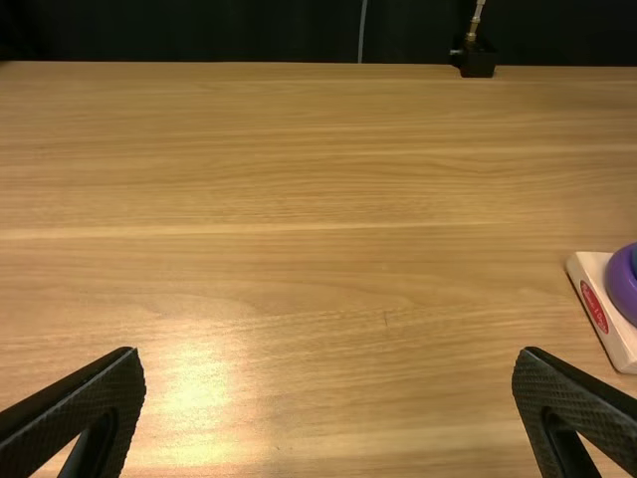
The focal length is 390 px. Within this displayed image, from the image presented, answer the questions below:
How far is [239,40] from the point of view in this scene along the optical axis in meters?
0.552

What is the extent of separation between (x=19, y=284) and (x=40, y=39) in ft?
1.503

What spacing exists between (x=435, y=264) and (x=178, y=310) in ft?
0.591

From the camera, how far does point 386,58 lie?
57.7 cm

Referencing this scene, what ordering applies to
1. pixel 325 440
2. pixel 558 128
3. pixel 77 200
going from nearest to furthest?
pixel 325 440, pixel 77 200, pixel 558 128

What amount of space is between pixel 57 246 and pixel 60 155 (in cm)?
13.3

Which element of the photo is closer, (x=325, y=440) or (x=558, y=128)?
(x=325, y=440)

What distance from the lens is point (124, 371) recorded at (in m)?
0.074

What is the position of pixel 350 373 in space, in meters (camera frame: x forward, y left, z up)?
(0.221, -0.016, -0.078)

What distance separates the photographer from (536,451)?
2.88 inches

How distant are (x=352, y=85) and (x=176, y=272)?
14.15 inches

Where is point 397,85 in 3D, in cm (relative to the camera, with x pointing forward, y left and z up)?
(51.8, -10.1, 20.3)

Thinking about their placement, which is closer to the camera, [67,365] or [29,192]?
[67,365]

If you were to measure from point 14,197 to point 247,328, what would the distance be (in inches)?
9.59

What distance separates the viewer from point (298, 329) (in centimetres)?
24.1

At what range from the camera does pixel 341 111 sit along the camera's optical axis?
17.96 inches

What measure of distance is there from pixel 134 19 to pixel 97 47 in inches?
2.82

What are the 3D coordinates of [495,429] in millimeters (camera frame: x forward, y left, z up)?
(201, -90, -100)

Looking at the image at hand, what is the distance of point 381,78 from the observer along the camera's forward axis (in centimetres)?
53.2

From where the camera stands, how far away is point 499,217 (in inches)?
12.83

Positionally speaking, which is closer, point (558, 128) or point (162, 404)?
point (162, 404)

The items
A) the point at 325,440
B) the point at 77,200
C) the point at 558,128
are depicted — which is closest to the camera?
the point at 325,440

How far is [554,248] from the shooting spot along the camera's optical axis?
0.302 meters
